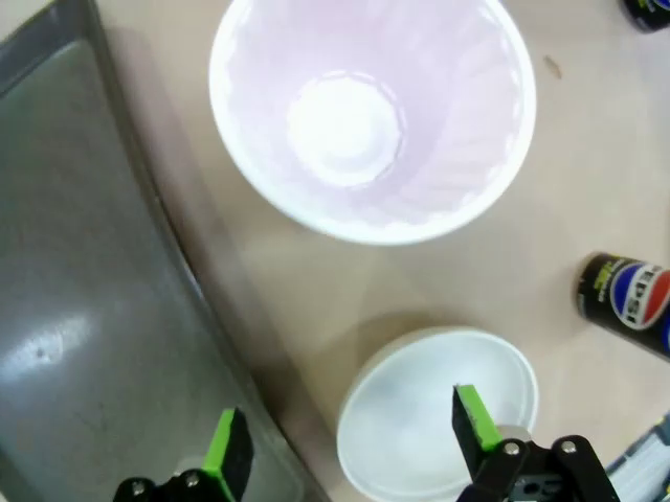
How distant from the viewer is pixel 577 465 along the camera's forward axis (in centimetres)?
7.4

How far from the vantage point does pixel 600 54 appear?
0.207 meters

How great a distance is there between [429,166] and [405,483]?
0.601ft

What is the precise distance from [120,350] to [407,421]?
18.4 cm

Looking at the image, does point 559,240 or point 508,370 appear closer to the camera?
point 508,370

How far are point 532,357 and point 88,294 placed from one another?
0.296m

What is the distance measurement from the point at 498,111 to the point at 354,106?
0.102 m

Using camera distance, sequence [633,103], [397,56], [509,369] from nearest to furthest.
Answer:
[397,56] < [509,369] < [633,103]

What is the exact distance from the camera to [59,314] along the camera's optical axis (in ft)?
0.649

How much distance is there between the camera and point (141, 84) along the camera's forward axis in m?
0.186

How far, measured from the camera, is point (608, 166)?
220mm

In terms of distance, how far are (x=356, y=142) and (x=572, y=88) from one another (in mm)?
163

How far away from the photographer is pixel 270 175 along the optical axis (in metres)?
0.104

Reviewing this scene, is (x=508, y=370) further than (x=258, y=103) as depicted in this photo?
Yes

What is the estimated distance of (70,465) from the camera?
0.705 feet

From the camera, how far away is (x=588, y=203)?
0.729 feet

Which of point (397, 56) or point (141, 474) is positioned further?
point (141, 474)

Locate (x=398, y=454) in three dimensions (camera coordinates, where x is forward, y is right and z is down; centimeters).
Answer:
(21.2, 4.0, 12.3)

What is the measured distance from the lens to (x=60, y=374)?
0.203m

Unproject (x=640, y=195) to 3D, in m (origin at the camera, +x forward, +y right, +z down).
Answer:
(0.226, 0.239, -0.048)

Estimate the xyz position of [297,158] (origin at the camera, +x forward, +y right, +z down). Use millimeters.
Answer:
(202, -20, -54)

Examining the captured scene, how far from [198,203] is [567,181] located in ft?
0.768

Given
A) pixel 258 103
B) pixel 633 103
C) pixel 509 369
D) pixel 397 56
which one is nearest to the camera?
pixel 258 103
